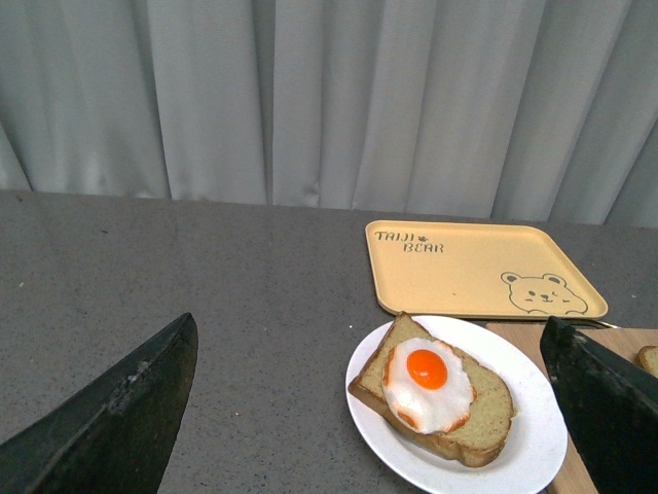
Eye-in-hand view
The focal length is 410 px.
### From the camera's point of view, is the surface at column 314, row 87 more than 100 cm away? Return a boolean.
false

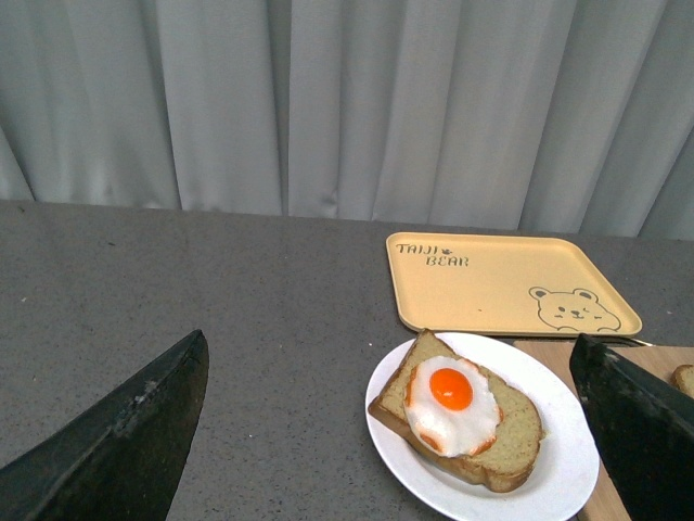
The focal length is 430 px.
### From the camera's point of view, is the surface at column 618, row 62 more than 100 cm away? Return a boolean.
false

